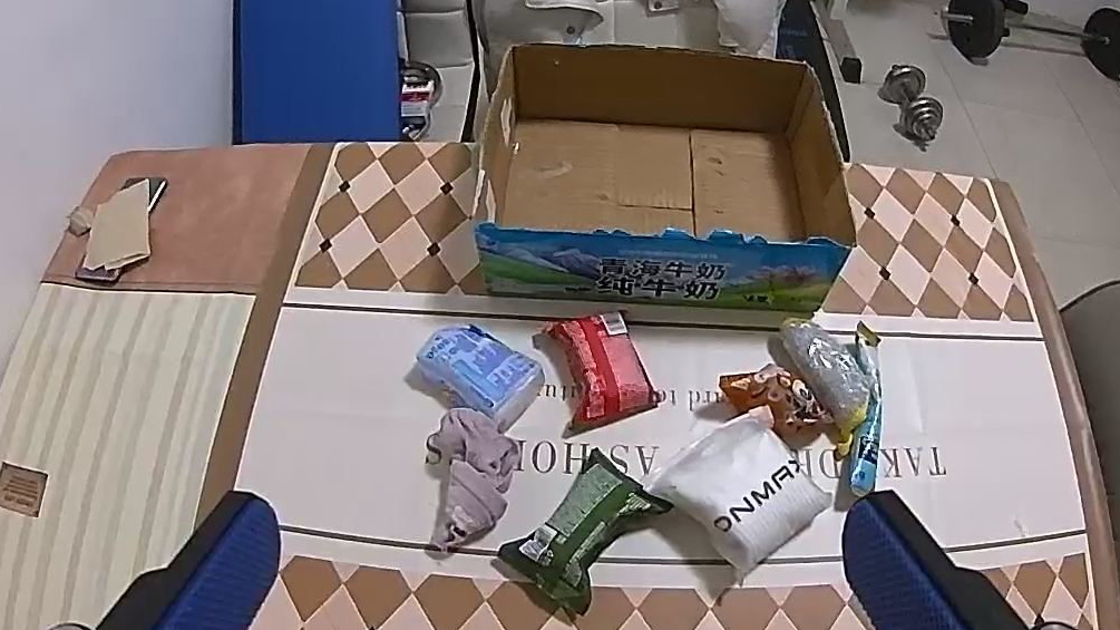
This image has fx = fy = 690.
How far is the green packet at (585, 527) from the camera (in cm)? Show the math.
Physical size ≈ 11.0 cm
Edges: (535, 588), (628, 476)
Size in the image = sqrt((628 - 535)^2 + (588 - 476)^2) = 146 px
Distance = focal length * physical size / size in the image = 690 * 11.0 / 146 = 52.0 cm
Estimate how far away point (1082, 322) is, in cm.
59.8
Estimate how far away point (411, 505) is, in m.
0.518
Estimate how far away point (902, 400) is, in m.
0.568
